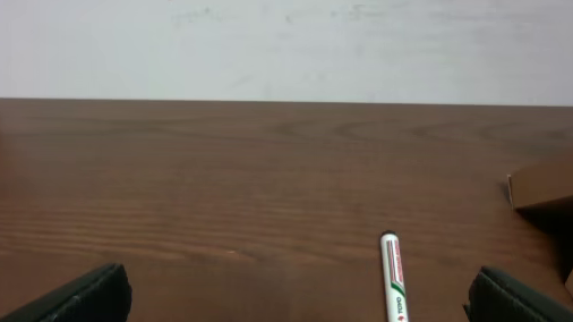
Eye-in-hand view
which way to nudge the arm for the box located at column 561, row 187, left or right
A) left
B) right

B

What is the depth gap between the gripper fingertips and the box located at column 561, row 187, along the approach direction only?
A) 0.037 metres
B) 0.110 metres
C) 0.064 metres
D) 0.191 metres

D

